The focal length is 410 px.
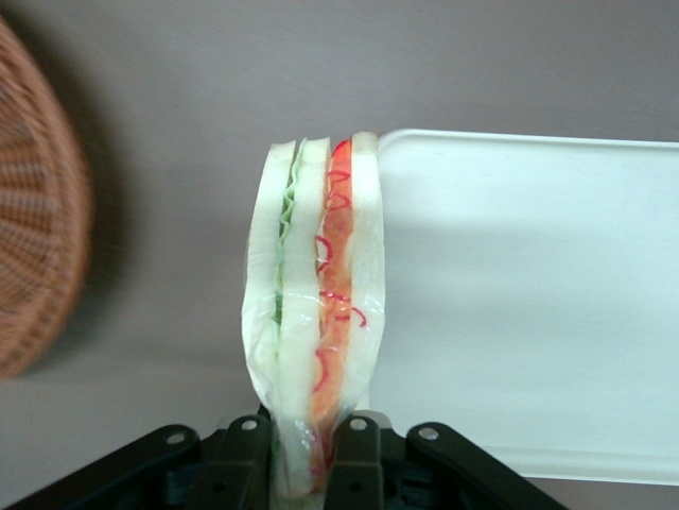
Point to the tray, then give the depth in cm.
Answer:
[530, 298], 30.5 cm

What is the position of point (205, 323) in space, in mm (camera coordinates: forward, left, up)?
(318, 106, -49)

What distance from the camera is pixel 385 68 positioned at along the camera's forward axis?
26.9 centimetres

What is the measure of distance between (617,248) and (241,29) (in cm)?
30.0

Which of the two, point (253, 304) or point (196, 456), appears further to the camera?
point (253, 304)

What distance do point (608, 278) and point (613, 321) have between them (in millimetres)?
35

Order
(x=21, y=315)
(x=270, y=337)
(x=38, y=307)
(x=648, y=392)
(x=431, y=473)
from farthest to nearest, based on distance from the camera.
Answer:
(x=648, y=392) → (x=21, y=315) → (x=38, y=307) → (x=270, y=337) → (x=431, y=473)

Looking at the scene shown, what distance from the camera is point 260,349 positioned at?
0.422 feet

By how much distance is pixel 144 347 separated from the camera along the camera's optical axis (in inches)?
12.76

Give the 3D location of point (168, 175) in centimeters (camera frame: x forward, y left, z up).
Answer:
(28.9, 12.3, 6.0)

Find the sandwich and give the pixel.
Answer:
(315, 313)

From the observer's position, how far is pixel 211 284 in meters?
0.31

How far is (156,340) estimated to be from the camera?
32.2cm

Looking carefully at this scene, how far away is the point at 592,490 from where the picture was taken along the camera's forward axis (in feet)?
1.14

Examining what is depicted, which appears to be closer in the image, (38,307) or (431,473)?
(431,473)

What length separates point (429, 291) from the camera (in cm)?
30.6

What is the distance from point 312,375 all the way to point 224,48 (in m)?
0.24

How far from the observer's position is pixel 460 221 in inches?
11.51

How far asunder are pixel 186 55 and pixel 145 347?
0.714 ft
